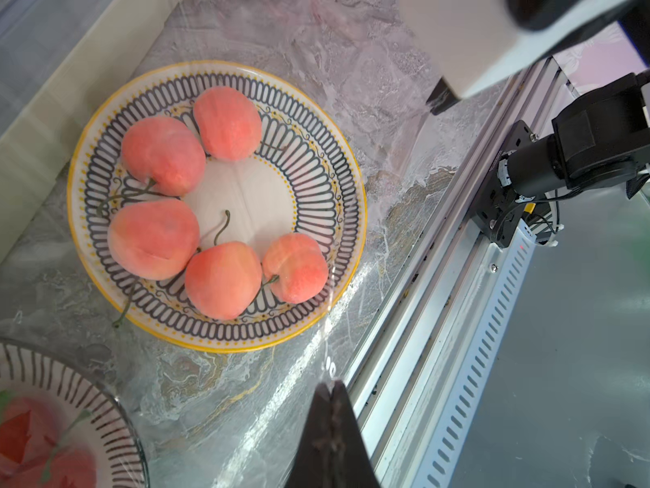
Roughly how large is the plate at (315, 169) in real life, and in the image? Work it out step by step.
Physical span ≈ 20.8 cm
Opposite edges: (175, 343), (259, 71)
Span in pixels = √((259 - 175)² + (343 - 71)²) = 285 px
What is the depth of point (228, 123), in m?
0.20
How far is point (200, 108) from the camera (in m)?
0.19
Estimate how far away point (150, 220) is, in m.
0.16
